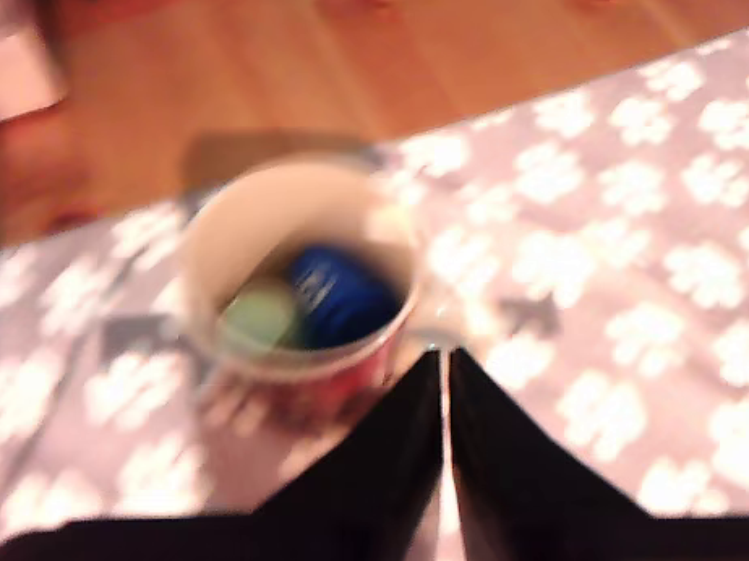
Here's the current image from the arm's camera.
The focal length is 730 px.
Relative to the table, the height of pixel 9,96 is 0.6 in.
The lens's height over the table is 11.4 in.
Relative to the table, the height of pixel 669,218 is 0.0 in.
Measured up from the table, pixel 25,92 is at 0.6 in.
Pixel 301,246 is 1.3 in above the table.
